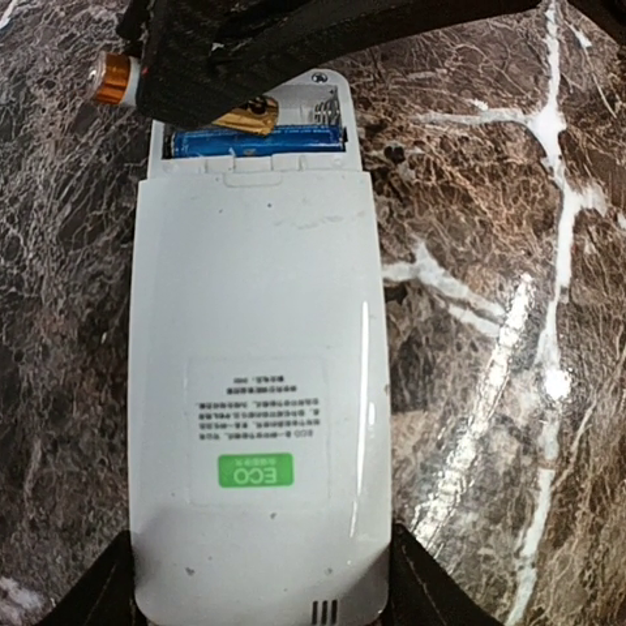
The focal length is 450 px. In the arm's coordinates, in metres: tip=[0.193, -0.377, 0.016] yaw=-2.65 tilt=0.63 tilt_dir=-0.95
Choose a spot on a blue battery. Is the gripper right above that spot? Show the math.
Blue battery: pixel (311, 137)
Where the gripper would land: (263, 551)
Error right in the picture ≈ 0.014 m
Error up in the picture ≈ 0.097 m
Picture right, in the arm's axes = (cos(yaw), sin(yaw)) = (cos(-2.65), sin(-2.65)) = (-0.882, -0.472)
Picture up, in the arm's axes = (-sin(yaw), cos(yaw)) = (0.472, -0.882)
Move = error right · picture right + error up · picture up = 0.014 · (-0.882, -0.472) + 0.097 · (0.472, -0.882) = (0.033, -0.092) m
New position = tip + move = (0.193, -0.377) + (0.033, -0.092) = (0.226, -0.469) m
Distance to move = √(0.033² + (-0.092)²) = 0.098 m
Lined up (within 0.02 m)? 0.098 ≥ 0.02, so no
